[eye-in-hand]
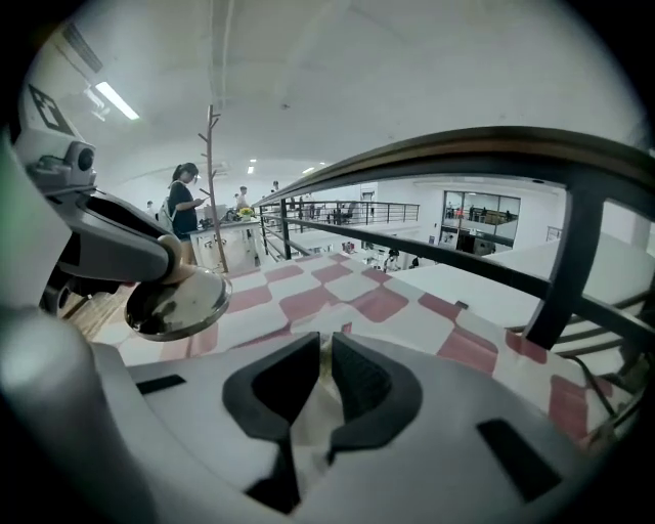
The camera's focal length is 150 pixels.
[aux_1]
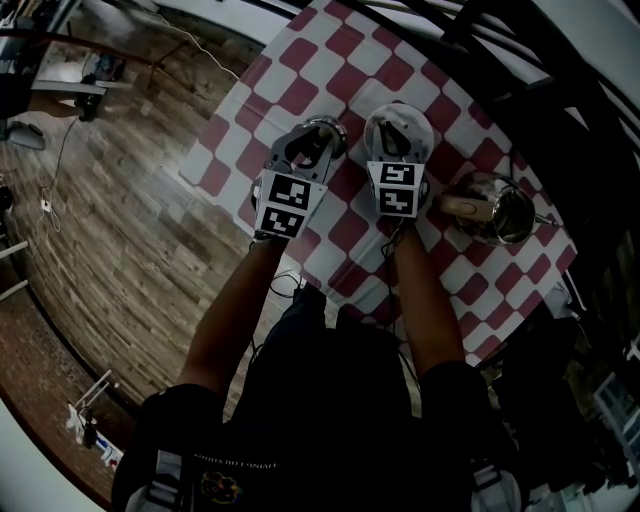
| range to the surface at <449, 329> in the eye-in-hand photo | 6.2 in |
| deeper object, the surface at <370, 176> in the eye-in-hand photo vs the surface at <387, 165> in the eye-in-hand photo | The surface at <370, 176> in the eye-in-hand photo |
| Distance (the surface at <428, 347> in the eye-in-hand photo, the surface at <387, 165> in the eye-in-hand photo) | 14.5 in |
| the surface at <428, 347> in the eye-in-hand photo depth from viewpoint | 5.5 in |
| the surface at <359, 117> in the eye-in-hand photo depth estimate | 120.6 in |
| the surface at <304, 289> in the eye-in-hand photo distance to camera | 10.6 in |
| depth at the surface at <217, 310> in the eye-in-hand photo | 3.8 in |
